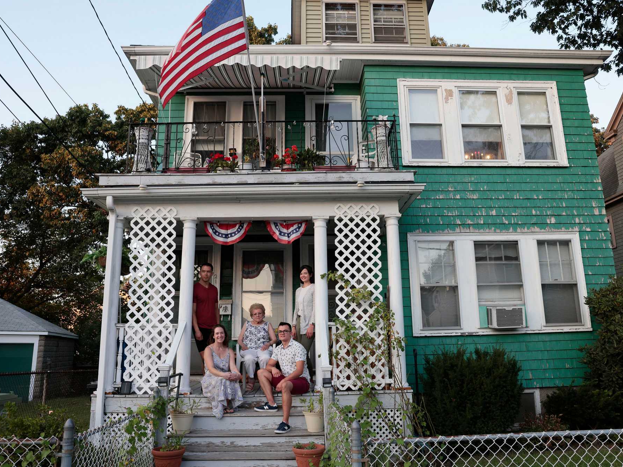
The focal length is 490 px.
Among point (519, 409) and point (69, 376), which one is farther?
point (69, 376)

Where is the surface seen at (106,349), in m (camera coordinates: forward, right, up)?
(6.87, -2.86, -1.62)

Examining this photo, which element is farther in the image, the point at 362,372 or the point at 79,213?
the point at 79,213

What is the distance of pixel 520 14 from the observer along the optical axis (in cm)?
1351

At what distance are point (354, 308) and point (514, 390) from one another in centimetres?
260

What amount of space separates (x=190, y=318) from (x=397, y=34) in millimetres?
8531

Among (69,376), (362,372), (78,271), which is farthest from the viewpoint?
(78,271)

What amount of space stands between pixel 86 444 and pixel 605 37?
15.0 metres

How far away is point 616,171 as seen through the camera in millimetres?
18173

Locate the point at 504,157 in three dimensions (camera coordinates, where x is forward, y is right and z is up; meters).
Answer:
(9.39, 3.68, 1.44)

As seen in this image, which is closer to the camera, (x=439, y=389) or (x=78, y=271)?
(x=439, y=389)

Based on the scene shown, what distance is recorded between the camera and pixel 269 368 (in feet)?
21.1

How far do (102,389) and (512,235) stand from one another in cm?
718

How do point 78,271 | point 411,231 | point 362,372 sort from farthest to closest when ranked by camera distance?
point 78,271 → point 411,231 → point 362,372

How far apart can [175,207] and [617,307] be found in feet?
23.5

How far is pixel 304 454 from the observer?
5078mm

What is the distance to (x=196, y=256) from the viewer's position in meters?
9.71

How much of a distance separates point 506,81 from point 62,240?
17.3 meters

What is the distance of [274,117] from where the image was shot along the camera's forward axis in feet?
33.4

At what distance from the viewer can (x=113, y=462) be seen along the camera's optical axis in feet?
15.4

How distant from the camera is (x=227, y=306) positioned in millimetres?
9284

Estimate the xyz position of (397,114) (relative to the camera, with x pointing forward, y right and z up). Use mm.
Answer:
(9333, 1621, 2266)

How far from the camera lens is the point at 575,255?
8959 mm
